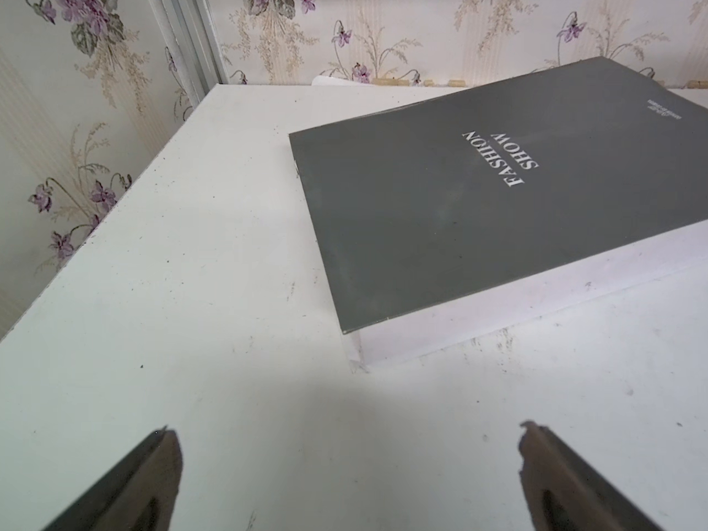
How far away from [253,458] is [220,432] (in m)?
0.022

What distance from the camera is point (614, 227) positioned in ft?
0.622

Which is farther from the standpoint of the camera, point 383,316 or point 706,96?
point 706,96

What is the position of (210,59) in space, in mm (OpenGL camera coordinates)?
(-174, 233, -428)

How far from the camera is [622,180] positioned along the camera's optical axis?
0.209 metres

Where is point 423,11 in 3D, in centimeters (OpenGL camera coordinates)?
(7.3, 25.0, -37.0)

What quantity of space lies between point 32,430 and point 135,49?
336 mm

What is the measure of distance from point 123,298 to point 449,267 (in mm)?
208

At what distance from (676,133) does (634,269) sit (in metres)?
0.098

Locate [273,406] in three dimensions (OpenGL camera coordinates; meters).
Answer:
(-0.041, -0.066, -0.193)

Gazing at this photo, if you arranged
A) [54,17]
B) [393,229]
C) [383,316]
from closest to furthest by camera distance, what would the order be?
[383,316], [393,229], [54,17]

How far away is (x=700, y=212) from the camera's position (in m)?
0.190

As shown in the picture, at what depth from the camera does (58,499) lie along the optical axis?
0.177m

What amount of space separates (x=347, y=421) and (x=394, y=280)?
0.223 feet

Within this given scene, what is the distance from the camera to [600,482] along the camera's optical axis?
77mm

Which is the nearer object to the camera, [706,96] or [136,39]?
[706,96]

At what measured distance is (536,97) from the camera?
27.1 centimetres

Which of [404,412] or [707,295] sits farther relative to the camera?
[707,295]

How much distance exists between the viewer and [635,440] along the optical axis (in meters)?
0.170

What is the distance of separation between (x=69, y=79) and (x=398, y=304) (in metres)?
0.336

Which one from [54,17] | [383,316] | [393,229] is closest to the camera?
[383,316]

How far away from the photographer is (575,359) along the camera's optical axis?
0.636 feet

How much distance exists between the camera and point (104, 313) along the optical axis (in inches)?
9.35
